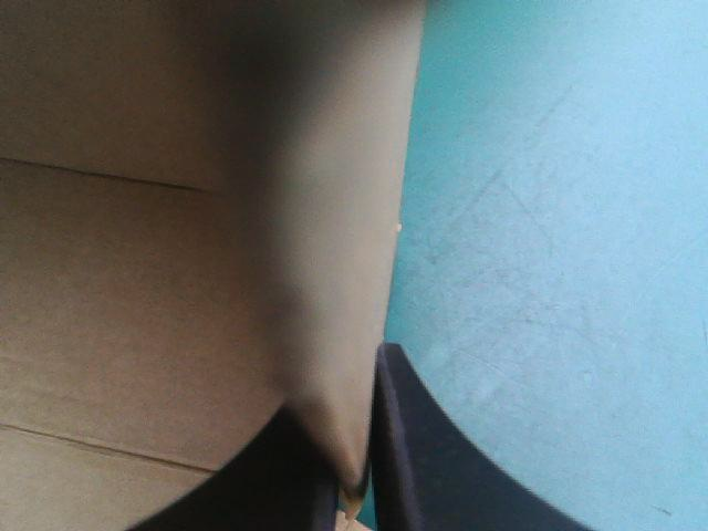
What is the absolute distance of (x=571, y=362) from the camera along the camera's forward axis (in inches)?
8.06

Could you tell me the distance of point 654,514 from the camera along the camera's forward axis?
18.4 cm

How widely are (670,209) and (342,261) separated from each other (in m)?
0.138

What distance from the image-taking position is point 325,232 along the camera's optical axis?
0.622 ft

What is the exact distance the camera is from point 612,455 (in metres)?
0.192

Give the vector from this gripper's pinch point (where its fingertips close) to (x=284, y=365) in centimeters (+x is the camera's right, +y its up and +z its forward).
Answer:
(-2.3, -0.8, 5.2)

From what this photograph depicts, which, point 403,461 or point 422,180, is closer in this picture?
point 403,461

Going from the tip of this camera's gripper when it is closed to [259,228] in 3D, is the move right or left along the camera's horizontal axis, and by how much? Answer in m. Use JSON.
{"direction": "left", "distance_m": 0.034}

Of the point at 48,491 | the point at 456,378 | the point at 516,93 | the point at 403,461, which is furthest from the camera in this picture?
the point at 516,93

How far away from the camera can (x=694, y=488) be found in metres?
0.186

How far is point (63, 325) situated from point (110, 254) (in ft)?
0.090

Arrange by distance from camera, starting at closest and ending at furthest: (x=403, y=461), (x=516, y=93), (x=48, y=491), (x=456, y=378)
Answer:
(x=403, y=461) → (x=48, y=491) → (x=456, y=378) → (x=516, y=93)

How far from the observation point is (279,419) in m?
0.086

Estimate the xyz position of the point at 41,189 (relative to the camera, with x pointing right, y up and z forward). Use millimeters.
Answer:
(-112, 18, 199)

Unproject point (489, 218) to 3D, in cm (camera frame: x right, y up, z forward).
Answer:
(5.8, 0.9, 23.0)

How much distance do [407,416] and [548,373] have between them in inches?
5.28

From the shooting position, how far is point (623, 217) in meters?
0.224

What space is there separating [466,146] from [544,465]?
132 millimetres

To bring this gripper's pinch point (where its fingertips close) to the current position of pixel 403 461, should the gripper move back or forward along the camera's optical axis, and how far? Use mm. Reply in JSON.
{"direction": "back", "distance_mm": 47}

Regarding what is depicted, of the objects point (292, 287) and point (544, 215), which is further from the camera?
point (544, 215)

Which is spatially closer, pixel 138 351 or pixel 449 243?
pixel 138 351

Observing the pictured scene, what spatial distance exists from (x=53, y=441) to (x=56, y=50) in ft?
0.437

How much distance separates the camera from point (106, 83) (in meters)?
0.196

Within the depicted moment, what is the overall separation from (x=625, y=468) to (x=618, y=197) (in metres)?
0.104

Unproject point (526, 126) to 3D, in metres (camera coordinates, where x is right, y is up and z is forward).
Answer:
(0.077, 0.050, 0.244)

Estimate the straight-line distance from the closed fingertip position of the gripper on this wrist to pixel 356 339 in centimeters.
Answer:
6.2

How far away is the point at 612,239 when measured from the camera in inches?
8.70
